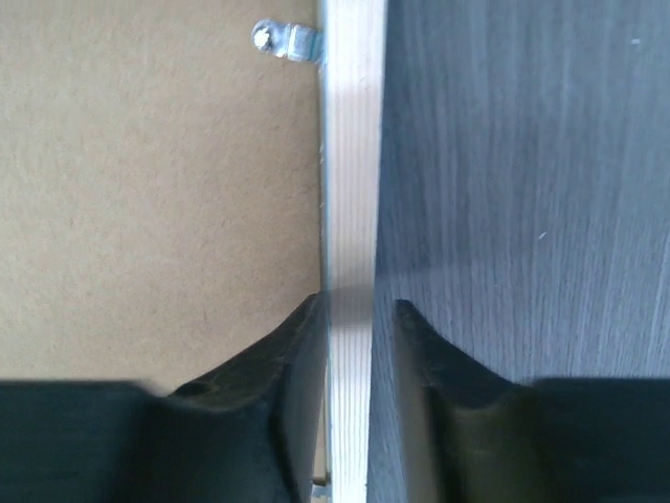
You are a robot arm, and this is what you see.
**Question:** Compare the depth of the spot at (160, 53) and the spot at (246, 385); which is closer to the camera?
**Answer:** Should be the spot at (246, 385).

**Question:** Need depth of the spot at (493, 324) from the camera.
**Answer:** About 18.1 cm from the camera.

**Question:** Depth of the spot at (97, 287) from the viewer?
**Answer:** It's 16.0 cm away.

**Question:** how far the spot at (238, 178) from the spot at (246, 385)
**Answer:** I'd say 8.4 cm.

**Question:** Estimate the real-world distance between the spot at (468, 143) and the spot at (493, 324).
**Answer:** 7.7 cm

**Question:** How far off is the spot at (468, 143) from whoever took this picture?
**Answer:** I'd say 14.7 cm.

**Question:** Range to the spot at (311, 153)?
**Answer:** Looks like 14.3 cm.

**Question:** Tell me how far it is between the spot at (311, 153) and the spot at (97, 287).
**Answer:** Roughly 8.7 cm in a straight line.

